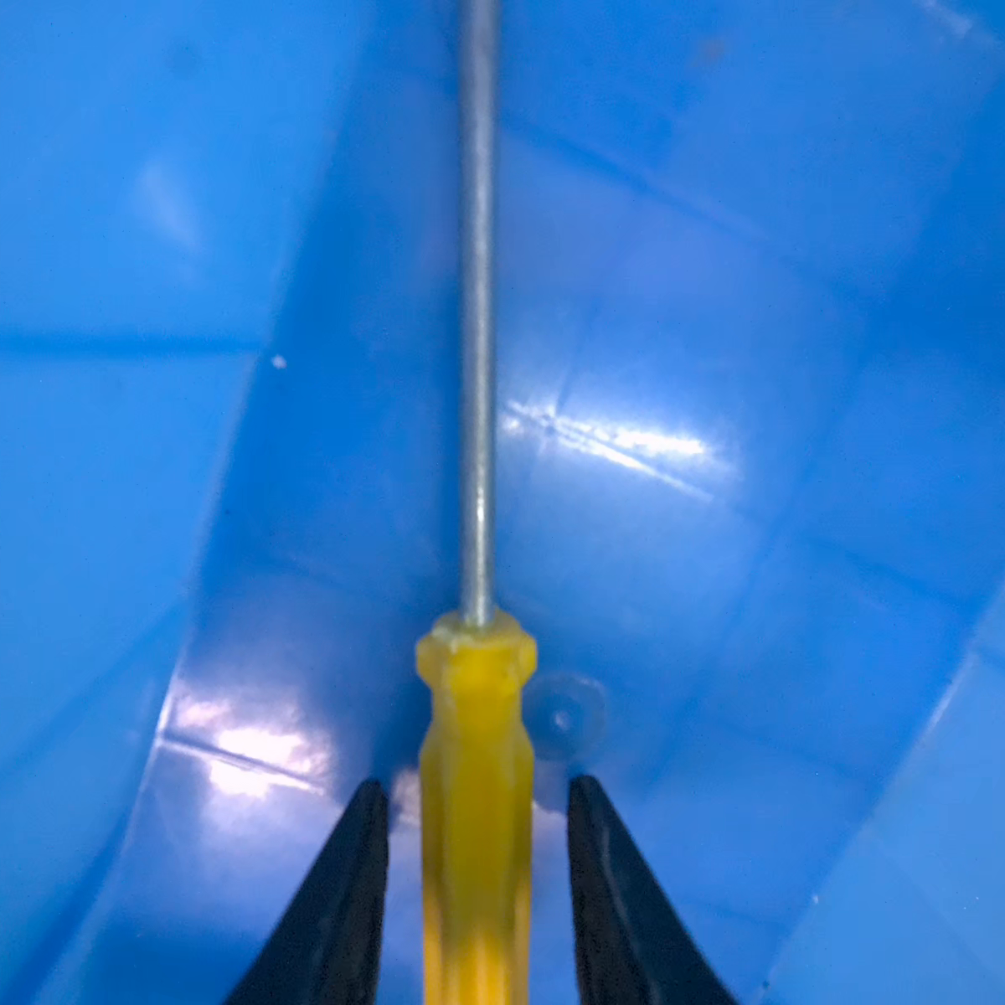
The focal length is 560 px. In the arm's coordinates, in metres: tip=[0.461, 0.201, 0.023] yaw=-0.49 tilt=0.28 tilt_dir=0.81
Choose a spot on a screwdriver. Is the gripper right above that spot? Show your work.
Screwdriver: pixel (476, 783)
Going straight down, the gripper lands at: (471, 822)
Gap right in the image ≈ -0.002 m
Gap up in the image ≈ 0.016 m
Image right, in the arm's axes = (cos(yaw), sin(yaw)) = (cos(-0.49), sin(-0.49)) = (0.882, -0.471)
Image up, in the arm's axes = (-sin(yaw), cos(yaw)) = (0.471, 0.882)
Move = gap right × image right + gap up × image up = -0.002 × (0.882, -0.471) + 0.016 × (0.471, 0.882) = (0.006, 0.015) m
Target = tip + move = (0.461, 0.201) + (0.006, 0.015) = (0.467, 0.216) m
Length of the move = √(0.006² + 0.015²) = 0.016 m
Lined up (within 0.02 m)? 0.016 < 0.02, so yes
